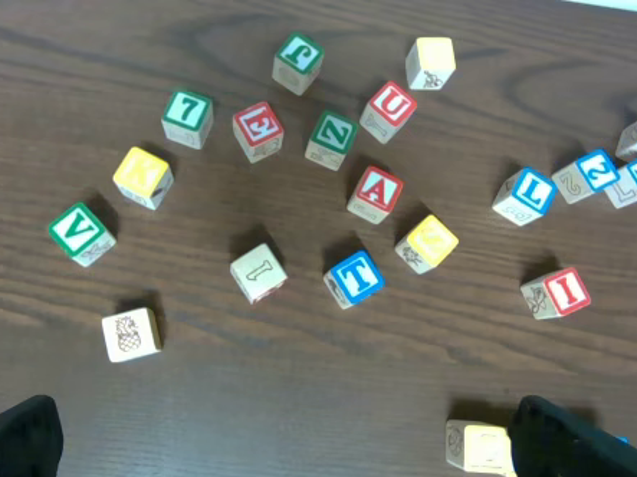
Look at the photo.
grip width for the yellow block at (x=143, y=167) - 3 centimetres.
